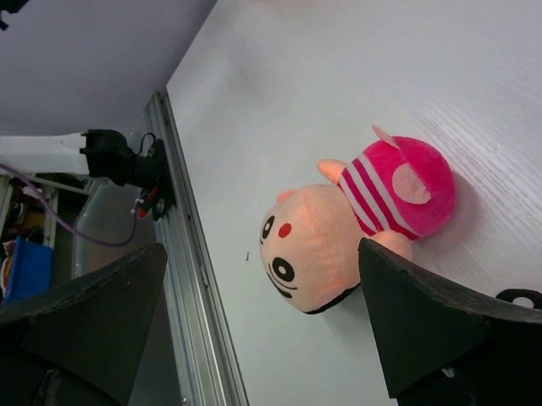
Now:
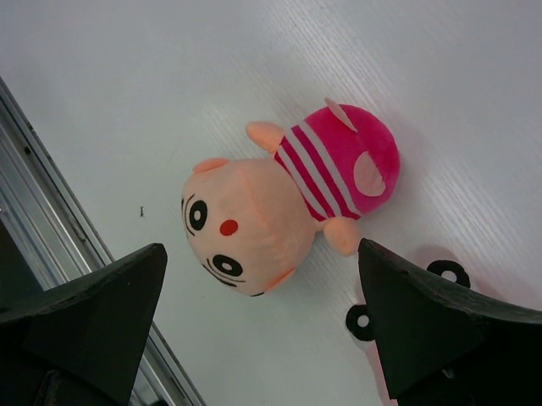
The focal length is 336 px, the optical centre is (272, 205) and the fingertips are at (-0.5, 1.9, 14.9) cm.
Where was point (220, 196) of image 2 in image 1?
[284, 208]
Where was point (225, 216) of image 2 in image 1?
[283, 221]
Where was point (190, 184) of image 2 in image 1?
[270, 209]
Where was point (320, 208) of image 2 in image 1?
[370, 222]
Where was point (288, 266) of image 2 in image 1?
[336, 276]
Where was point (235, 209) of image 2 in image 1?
[291, 214]
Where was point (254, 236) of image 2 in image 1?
[303, 237]
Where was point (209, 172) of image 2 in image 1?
[284, 198]
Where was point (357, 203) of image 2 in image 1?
[403, 214]
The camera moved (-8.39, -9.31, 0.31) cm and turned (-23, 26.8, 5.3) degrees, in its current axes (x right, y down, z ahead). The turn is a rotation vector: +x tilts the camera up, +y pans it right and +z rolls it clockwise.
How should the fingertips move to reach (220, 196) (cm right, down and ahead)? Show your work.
Match in image 1: (284, 208)
Lens distortion: small
With the camera's turn undone = (284, 208) rotated by (23, -26.8, -5.3) degrees = (101, 63)
Disparity in y = 63 - 196 = -133 px
Pixels from centre = 63 - 205 = -142 px
Depth = (focal length × move down - pixels from centre × move ahead) / disparity = (336 × (-9.31) - (-142) × 0.31) / (-133) = (-3128.16 - (-44.02)) / (-133) = -3084.14 / (-133) = 23.2 cm
Right of the camera = (x - centre x) × depth / focal length = (220 - 272) × 23.2 / 336 = -3.6 cm
Down from the camera = (y - centre y) × depth / focal length = (196 - 205) × 23.2 / 336 = -0.6 cm
From the fingertips = (right, down, depth) - fingertips = (-3.6, -0.6, 23.2) - (-0.5, 1.9, 14.9) = (-3.1, -2.5, 8.3) cm
Is that point where the fingertips would close? no
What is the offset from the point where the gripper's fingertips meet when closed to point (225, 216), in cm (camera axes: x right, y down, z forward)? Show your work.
Match in image 1: (283, 221)
Lens distortion: small
With the camera's turn undone = (283, 221) rotated by (23, -26.8, -5.3) degrees = (103, 79)
Disparity in y = 79 - 216 = -137 px
Pixels from centre = 79 - 205 = -126 px
Depth = (focal length × move down - pixels from centre × move ahead) / disparity = (336 × (-9.31) - (-126) × 0.31) / (-137) = (-3128.16 - (-39.06)) / (-137) = -3089.1 / (-137) = 22.5 cm
Right of the camera = (x - centre x) × depth / focal length = (225 - 272) × 22.5 / 336 = -3.1 cm
Down from the camera = (y - centre y) × depth / focal length = (216 - 205) × 22.5 / 336 = 0.7 cm
From the fingertips = (right, down, depth) - fingertips = (-3.1, 0.7, 22.5) - (-0.5, 1.9, 14.9) = (-2.6, -1.2, 7.6) cm
Is that point where the fingertips would close? no
